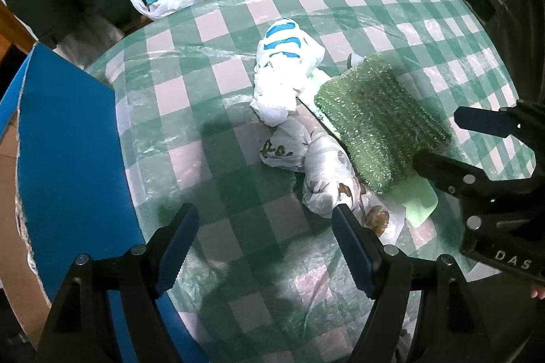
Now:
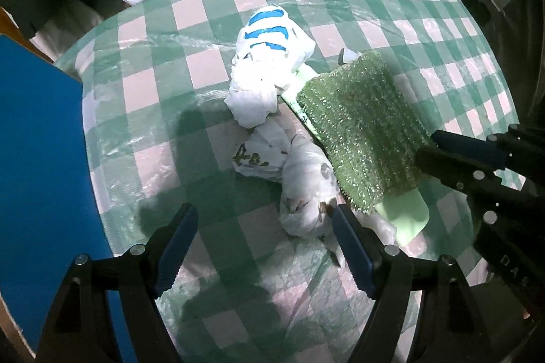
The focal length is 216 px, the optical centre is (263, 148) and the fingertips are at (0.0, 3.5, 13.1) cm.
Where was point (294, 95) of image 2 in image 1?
[312, 98]
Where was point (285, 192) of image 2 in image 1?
[308, 176]
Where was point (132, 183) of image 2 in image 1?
[167, 177]
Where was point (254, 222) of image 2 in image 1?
[278, 209]
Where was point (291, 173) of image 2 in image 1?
[313, 160]
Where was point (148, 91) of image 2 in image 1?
[179, 96]
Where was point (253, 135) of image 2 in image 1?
[277, 131]
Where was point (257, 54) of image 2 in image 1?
[276, 62]
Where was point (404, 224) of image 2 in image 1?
[414, 208]
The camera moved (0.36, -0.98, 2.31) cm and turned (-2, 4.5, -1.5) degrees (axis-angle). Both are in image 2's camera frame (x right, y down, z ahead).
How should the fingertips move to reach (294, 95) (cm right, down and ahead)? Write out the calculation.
In image 1: (312, 98)
Lens distortion: small
Without the rotation = (312, 98) rotated by (2, -4.5, 1.5) degrees = (296, 92)
Disparity in y = 92 − 95 = -3 px, too small to triangulate
Depth by eye ≈ 16.7 cm
Right of the camera = (x − centre x) × depth / focal length = (294 − 263) × 16.7 / 216 = 2.4 cm
Down from the camera = (y − centre y) × depth / focal length = (95 − 148) × 16.7 / 216 = -4.1 cm
Offset = (right, down, depth) − fingertips = (2.4, -4.1, 16.7) − (0.0, 3.5, 13.1) = (2.4, -7.6, 3.6) cm
Between the fingers? no
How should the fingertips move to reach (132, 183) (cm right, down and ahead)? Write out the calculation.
In image 1: (167, 177)
Lens distortion: too large to triangulate
Depth by eye ≈ 14.0 cm
Right of the camera ≈ -9.9 cm
Down from the camera ≈ 2.7 cm
Offset = (right, down, depth) − fingertips = (-9.9, 2.7, 14.0) − (0.0, 3.5, 13.1) = (-9.9, -0.8, 0.9) cm
Between the fingers? no
